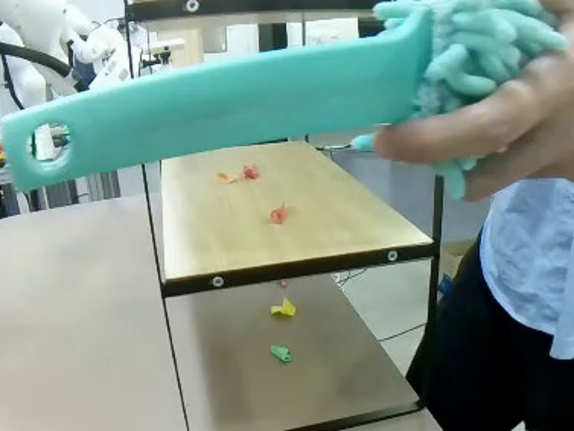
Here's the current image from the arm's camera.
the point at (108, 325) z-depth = 63.1 centimetres.
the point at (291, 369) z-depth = 52.8 centimetres.
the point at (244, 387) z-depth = 50.5 centimetres.
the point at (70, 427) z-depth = 45.5 centimetres.
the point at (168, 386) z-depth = 51.1 centimetres.
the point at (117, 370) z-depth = 54.2 centimetres.
